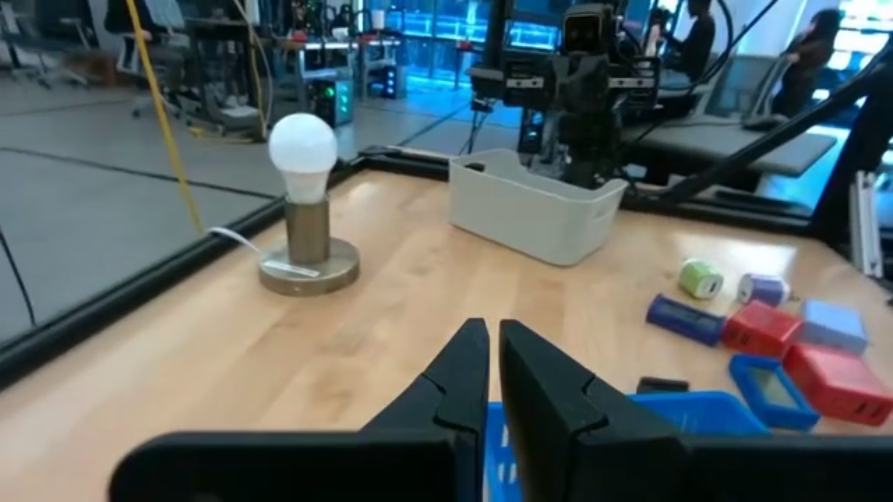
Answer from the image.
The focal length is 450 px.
- For alignment with the basket located at (547, 216), is a rightward move of the end effector required? Reply YES or NO.
- YES
- What horizontal-and-vertical displacement aligns the gripper with the lamp bulb? Reply in plain English.
- Just 13.7 cm left and 1.6 cm up.
- How far off is the red block located at (842, 388) from the fingertips in each gripper direction? Reply in plain English.
- It's 26.8 cm right, 14.1 cm down and 17.1 cm forward.
- Would moving the gripper 86 cm in its pointing direction leave it still before the basket located at (547, 216)? Reply YES or NO.
- NO
